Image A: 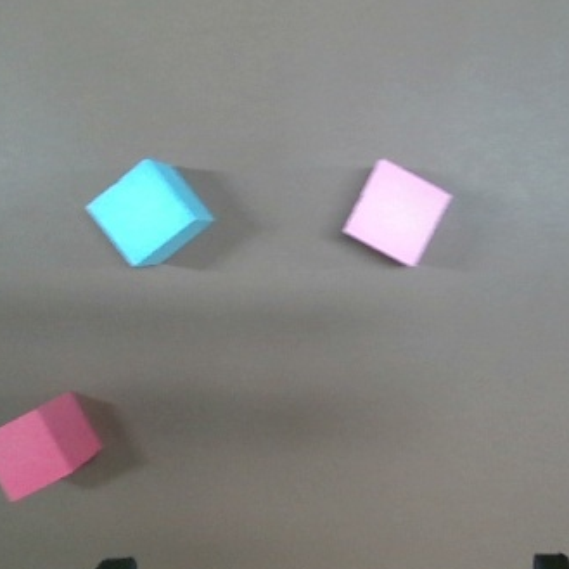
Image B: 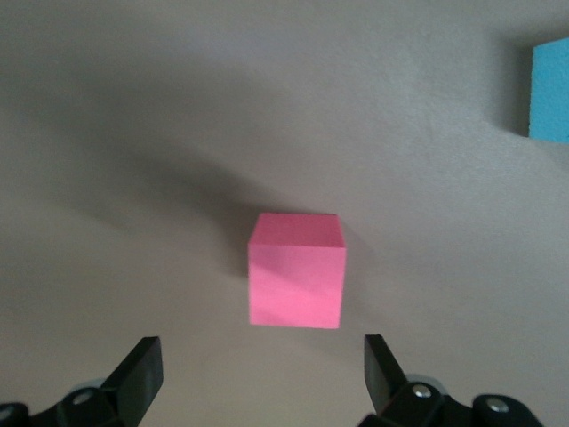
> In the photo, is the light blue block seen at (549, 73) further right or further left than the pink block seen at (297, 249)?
right
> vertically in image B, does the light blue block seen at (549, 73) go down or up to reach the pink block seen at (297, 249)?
down
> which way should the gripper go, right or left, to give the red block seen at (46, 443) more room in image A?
right
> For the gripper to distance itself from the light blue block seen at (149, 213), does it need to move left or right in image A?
right
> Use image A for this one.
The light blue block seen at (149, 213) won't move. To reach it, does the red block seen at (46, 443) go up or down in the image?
up
